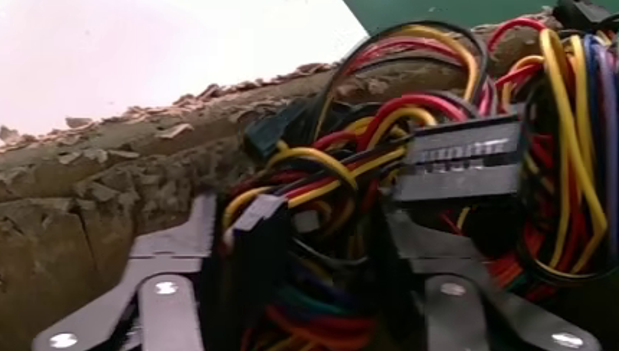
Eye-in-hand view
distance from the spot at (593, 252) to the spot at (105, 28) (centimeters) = 45.8
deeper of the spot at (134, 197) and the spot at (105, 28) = spot at (105, 28)
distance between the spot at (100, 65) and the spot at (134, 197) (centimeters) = 36.9
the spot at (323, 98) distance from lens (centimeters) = 16.0
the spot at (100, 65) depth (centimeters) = 49.4
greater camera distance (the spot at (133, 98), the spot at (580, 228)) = spot at (133, 98)
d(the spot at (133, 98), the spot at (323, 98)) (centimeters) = 35.0
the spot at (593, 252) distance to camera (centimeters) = 15.6
